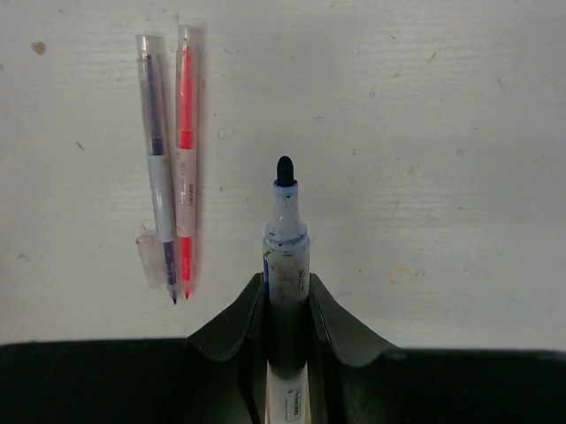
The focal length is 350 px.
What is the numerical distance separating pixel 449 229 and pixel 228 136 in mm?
123

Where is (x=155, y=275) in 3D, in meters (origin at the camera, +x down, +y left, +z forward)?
(0.034, 0.081, 0.207)

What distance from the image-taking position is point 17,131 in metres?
0.180

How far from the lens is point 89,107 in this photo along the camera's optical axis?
17.2 centimetres

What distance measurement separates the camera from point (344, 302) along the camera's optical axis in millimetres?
204

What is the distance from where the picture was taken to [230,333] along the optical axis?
0.288 feet

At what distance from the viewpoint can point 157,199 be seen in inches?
7.04

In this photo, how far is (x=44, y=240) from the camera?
0.674ft

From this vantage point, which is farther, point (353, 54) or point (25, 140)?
point (25, 140)

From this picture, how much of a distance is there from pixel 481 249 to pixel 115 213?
0.201 metres

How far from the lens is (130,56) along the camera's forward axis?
6.33 inches

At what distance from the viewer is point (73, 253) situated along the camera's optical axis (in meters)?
0.207

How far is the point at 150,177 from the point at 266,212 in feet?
0.202

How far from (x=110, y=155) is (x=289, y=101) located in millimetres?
98

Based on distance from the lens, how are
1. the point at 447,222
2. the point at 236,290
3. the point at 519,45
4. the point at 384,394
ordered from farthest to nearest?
the point at 236,290 > the point at 447,222 > the point at 519,45 > the point at 384,394

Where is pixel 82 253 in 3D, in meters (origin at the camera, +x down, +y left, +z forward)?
(0.022, 0.124, 0.207)

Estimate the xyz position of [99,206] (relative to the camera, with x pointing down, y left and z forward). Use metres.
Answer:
(-0.006, 0.107, 0.193)

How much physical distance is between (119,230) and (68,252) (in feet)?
0.129

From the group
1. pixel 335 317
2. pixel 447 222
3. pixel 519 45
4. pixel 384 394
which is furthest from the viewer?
pixel 447 222

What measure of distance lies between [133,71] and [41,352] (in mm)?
161

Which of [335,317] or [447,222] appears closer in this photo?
[335,317]

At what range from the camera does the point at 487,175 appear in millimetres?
169

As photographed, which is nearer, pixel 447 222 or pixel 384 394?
pixel 384 394
